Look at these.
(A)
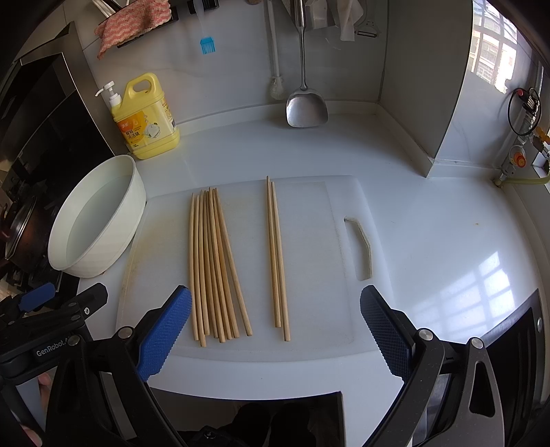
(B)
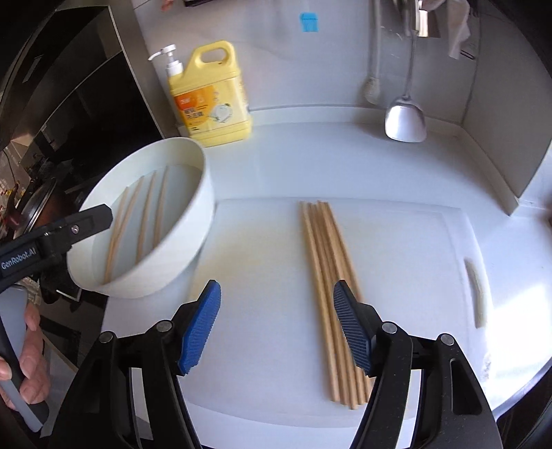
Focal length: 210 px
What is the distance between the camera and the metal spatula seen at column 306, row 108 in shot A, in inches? 16.1 inches, roughly.
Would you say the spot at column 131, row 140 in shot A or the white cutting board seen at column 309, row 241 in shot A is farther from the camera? Looks like the spot at column 131, row 140 in shot A.
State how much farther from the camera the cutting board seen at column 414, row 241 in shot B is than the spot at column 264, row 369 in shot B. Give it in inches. It's 2.0 inches deeper.
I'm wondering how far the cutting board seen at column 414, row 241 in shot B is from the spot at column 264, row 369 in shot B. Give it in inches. I get 9.0 inches.
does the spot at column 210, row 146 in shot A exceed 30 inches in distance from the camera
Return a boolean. false
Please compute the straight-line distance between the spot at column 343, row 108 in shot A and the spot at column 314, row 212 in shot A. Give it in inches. roughly 14.7 inches
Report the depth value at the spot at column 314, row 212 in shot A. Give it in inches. About 12.1 inches.
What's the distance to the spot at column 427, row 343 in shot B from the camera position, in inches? The spot at column 427, row 343 in shot B sits about 2.5 inches away.
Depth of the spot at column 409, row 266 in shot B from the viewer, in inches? Close to 8.4 inches.
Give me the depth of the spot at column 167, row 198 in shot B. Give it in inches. Around 12.3 inches.
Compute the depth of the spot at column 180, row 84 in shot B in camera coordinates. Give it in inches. Roughly 11.2 inches from the viewpoint.
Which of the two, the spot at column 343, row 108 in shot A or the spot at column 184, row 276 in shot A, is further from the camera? The spot at column 343, row 108 in shot A is the more distant one.
